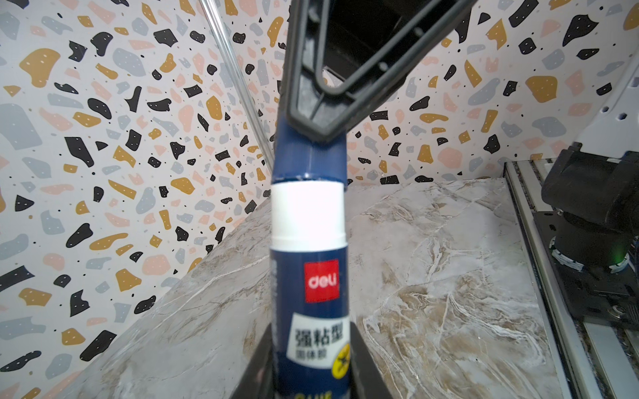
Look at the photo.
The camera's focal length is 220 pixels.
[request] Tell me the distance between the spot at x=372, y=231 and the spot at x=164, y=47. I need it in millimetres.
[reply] 691
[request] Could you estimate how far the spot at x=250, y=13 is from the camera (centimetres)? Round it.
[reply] 65
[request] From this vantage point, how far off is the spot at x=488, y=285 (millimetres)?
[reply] 330
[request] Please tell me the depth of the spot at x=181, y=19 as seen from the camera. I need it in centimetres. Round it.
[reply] 62
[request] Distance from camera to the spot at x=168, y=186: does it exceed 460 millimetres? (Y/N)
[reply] Y
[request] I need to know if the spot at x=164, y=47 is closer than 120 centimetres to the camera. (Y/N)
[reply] Y
